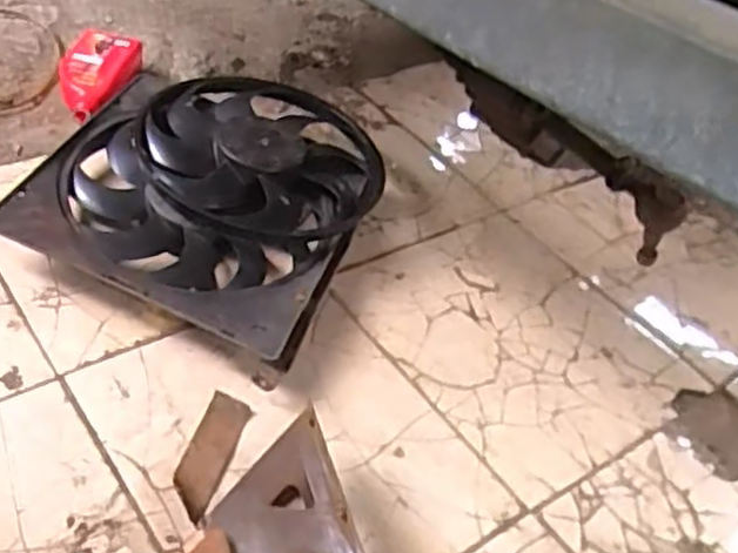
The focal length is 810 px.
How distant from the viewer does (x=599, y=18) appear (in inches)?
24.19

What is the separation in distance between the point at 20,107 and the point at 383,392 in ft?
2.360

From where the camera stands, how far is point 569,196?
57.67 inches

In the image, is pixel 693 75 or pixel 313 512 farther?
pixel 313 512

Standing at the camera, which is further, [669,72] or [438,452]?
[438,452]

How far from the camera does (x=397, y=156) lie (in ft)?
4.729

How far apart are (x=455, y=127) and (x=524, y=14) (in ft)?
2.999

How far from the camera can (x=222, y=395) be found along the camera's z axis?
3.178ft

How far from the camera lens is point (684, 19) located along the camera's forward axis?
24.38 inches

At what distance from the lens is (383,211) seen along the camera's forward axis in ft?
4.242

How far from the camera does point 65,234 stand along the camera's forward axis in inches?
38.90

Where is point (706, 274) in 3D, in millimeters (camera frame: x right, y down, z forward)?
(502, -9, 1390)

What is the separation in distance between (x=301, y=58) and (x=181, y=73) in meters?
0.255

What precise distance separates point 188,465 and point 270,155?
18.06 inches

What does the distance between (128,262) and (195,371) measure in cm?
17.8

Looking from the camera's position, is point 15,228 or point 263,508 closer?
point 263,508

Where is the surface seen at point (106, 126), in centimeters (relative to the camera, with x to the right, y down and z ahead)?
(-39.3, -22.5, 115.9)

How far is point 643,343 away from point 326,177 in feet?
1.644

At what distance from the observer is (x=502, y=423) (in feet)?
3.574

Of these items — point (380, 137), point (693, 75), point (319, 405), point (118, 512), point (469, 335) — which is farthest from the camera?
point (380, 137)

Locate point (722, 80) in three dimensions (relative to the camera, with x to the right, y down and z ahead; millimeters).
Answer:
(226, -131, 586)

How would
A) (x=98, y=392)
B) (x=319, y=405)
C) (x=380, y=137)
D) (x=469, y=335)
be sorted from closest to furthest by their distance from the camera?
(x=98, y=392), (x=319, y=405), (x=469, y=335), (x=380, y=137)

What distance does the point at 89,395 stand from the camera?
912mm
